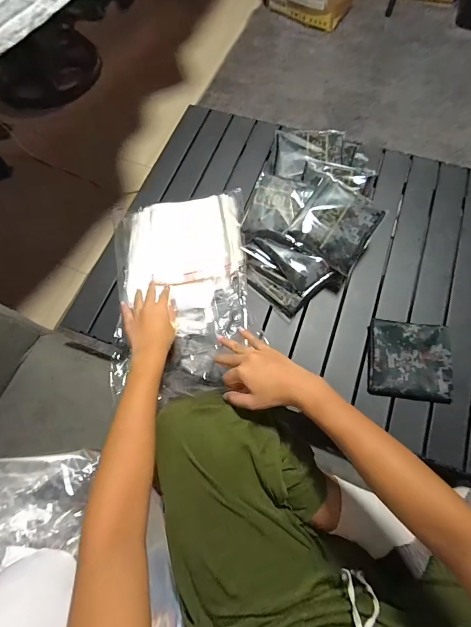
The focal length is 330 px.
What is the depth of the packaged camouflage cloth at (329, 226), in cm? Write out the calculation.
Edge pixels: (357, 191), (315, 255)
True size ~ 13.2 cm
Size in the image = sqrt((357 - 315)**2 + (255 - 191)**2) = 77 px
Depth = focal length * true size / size in the image = 330 * 13.2 / 77 = 56.6 cm
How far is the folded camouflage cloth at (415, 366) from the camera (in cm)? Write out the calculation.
Edge pixels: (367, 361), (452, 361)
True size ~ 13.8 cm
Size in the image = 452 - 367 = 85 px
Depth = focal length * true size / size in the image = 330 * 13.8 / 85 = 53.6 cm
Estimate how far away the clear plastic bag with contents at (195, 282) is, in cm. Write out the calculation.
Edge pixels: (169, 202), (163, 403)
True size ~ 36.6 cm
Size in the image = sqrt((169 - 163)**2 + (403 - 202)**2) = 201 px
Depth = focal length * true size / size in the image = 330 * 36.6 / 201 = 60.1 cm
